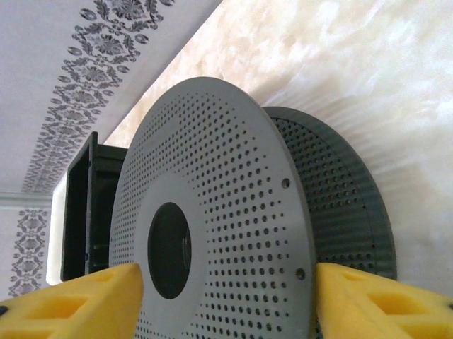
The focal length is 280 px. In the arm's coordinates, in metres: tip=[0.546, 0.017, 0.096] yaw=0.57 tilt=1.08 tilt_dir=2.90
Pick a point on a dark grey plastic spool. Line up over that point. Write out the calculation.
Dark grey plastic spool: at (352, 236)
Where the gripper would land: (257, 274)
Gap right in the picture ≈ 0.008 m
Gap up in the picture ≈ 0.014 m
Picture right, in the arm's axes = (cos(yaw), sin(yaw)) = (cos(0.57), sin(0.57)) = (0.842, 0.540)
Picture up, in the arm's axes = (-sin(yaw), cos(yaw)) = (-0.540, 0.842)
Move = gap right × picture right + gap up × picture up = 0.008 × (0.842, 0.540) + 0.014 × (-0.540, 0.842) = (-0.001, 0.016) m
New position = tip + move = (0.546, 0.017) + (-0.001, 0.016) = (0.545, 0.033) m
Length of the move = √((-0.001)² + 0.016²) = 0.016 m
Lined up already (within 0.02 m)? 0.016 < 0.02, so yes
